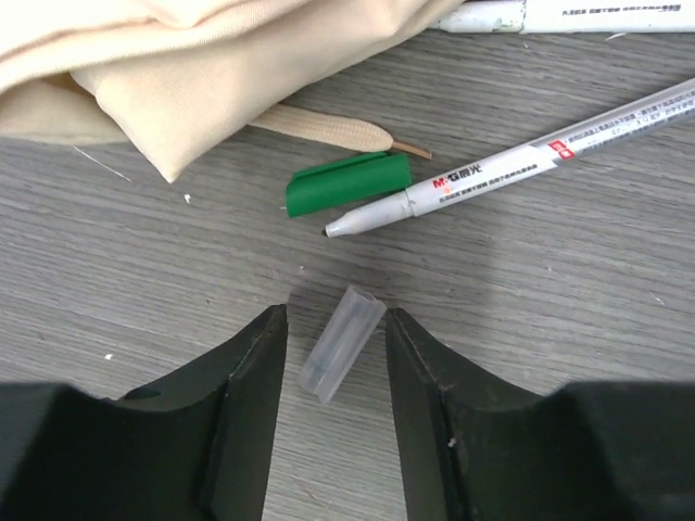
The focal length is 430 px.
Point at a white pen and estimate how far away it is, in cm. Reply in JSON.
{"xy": [669, 105], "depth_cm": 12.2}
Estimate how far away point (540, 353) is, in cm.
14.6
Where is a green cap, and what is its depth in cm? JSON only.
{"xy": [365, 176], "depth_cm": 13.7}
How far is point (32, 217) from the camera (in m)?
0.17
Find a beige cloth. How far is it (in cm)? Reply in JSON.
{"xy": [163, 75], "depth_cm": 10.8}
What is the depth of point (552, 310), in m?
0.14
